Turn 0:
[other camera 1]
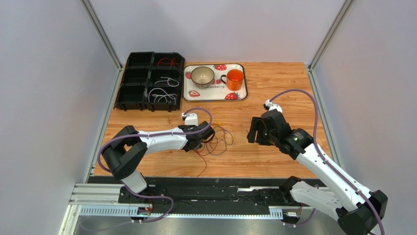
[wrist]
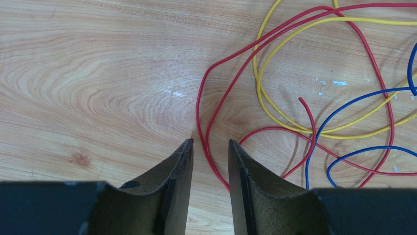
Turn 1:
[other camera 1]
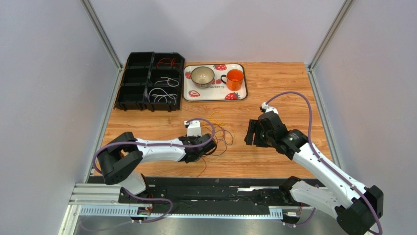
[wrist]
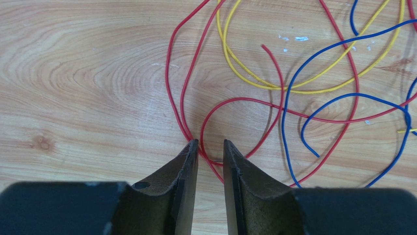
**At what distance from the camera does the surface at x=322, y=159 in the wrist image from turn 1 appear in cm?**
16.0 centimetres

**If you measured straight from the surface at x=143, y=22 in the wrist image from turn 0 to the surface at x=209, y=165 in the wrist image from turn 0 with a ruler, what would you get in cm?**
11.0 centimetres

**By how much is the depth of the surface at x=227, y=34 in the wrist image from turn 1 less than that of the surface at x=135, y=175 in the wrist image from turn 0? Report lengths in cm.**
2.4 centimetres

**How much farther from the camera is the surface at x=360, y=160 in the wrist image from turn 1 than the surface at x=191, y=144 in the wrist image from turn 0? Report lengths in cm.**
2.6 centimetres

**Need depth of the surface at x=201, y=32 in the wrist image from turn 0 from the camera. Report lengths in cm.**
13.5 centimetres

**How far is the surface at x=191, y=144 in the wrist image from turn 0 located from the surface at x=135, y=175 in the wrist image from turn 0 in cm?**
6.3 centimetres

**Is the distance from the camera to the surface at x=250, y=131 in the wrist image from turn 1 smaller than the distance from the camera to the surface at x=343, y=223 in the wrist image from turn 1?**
no

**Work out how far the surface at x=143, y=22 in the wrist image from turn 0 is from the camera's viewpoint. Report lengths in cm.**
13.6 centimetres

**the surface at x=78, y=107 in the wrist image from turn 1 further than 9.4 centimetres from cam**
yes

